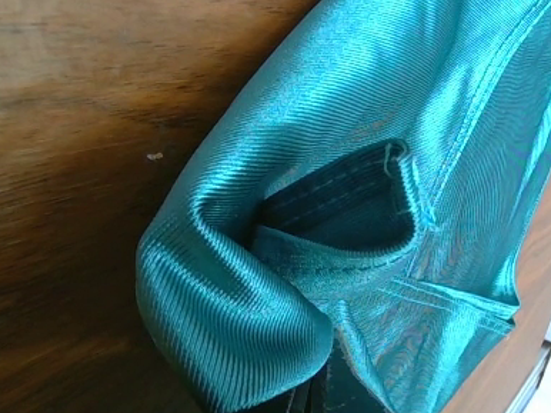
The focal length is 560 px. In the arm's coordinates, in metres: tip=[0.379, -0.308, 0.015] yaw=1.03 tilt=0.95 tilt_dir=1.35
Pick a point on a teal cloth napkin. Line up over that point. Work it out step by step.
Teal cloth napkin: pixel (353, 210)
Going straight down, the gripper lands at: (299, 327)
Error right in the picture ≈ -0.005 m, after correcting for the viewing angle (in raw pixels, the point is right of the landing spot)
Error up in the picture ≈ 0.046 m
Picture right, in the arm's axes = (cos(yaw), sin(yaw)) = (cos(1.03), sin(1.03)) = (0.515, 0.857)
Picture up, in the arm's axes = (-sin(yaw), cos(yaw)) = (-0.857, 0.515)
Move = error right × picture right + error up × picture up = -0.005 × (0.515, 0.857) + 0.046 × (-0.857, 0.515) = (-0.042, 0.019) m
New position = tip + move = (0.379, -0.308) + (-0.042, 0.019) = (0.337, -0.289) m
Distance to move = √((-0.042)² + 0.019²) = 0.046 m
Lined up before moving (within 0.02 m)? 0.046 ≥ 0.02, so no
